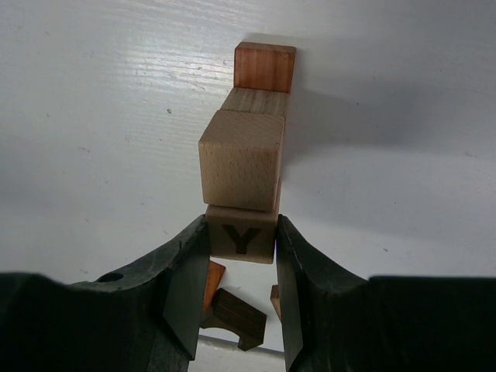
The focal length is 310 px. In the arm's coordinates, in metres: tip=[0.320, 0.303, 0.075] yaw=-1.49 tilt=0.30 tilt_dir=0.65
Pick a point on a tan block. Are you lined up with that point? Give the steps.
Tan block: at (256, 101)
Where the gripper would land: (243, 222)
Error right in the image ≈ 0.002 m
Error up in the image ≈ 0.050 m
Image right, in the arm's axes = (cos(yaw), sin(yaw)) = (cos(-1.49), sin(-1.49)) = (0.081, -0.997)
Image up, in the arm's axes = (-sin(yaw), cos(yaw)) = (0.997, 0.081)
Move = error right × image right + error up × image up = 0.002 × (0.081, -0.997) + 0.050 × (0.997, 0.081) = (0.050, 0.002) m
New position = tip + move = (0.320, 0.303) + (0.050, 0.002) = (0.370, 0.305) m
Distance to move = √(0.050² + 0.002²) = 0.050 m
Lined up (within 0.02 m)? 0.050 ≥ 0.02, so no
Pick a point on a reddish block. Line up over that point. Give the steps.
Reddish block: at (264, 67)
Where the gripper would land: (243, 222)
Error right in the image ≈ 0.003 m
Error up in the image ≈ 0.061 m
Image right, in the arm's axes = (cos(yaw), sin(yaw)) = (cos(-1.49), sin(-1.49)) = (0.081, -0.997)
Image up, in the arm's axes = (-sin(yaw), cos(yaw)) = (0.997, 0.081)
Move = error right × image right + error up × image up = 0.003 × (0.081, -0.997) + 0.061 × (0.997, 0.081) = (0.061, 0.002) m
New position = tip + move = (0.320, 0.303) + (0.061, 0.002) = (0.381, 0.305) m
Distance to move = √(0.061² + 0.002²) = 0.061 m
Lined up before the move (within 0.02 m)? 0.061 ≥ 0.02, so no
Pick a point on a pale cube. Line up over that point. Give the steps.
Pale cube: at (240, 159)
Where the gripper would land: (243, 222)
Error right in the image ≈ 0.004 m
Error up in the image ≈ 0.044 m
Image right, in the arm's axes = (cos(yaw), sin(yaw)) = (cos(-1.49), sin(-1.49)) = (0.081, -0.997)
Image up, in the arm's axes = (-sin(yaw), cos(yaw)) = (0.997, 0.081)
Move = error right × image right + error up × image up = 0.004 × (0.081, -0.997) + 0.044 × (0.997, 0.081) = (0.044, 0.000) m
New position = tip + move = (0.320, 0.303) + (0.044, 0.000) = (0.364, 0.303) m
Distance to move = √(0.044² + 0.000²) = 0.044 m
Lined up before the move (within 0.02 m)? 0.044 ≥ 0.02, so no
